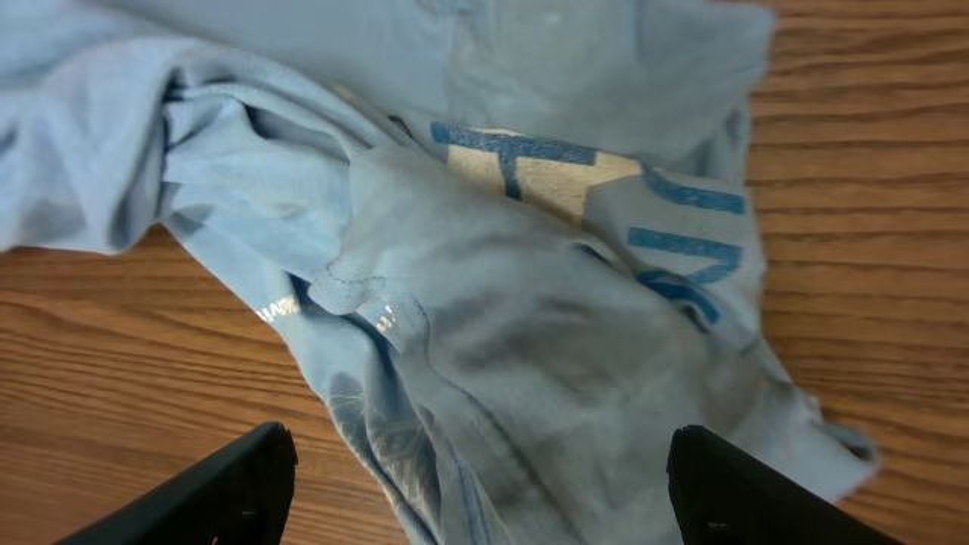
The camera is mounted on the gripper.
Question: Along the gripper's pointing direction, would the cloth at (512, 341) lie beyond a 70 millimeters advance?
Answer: no

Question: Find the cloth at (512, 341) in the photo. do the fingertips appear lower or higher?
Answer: lower

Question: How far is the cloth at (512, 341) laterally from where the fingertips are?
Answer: right 9 millimeters

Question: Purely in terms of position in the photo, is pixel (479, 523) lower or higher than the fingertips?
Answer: lower

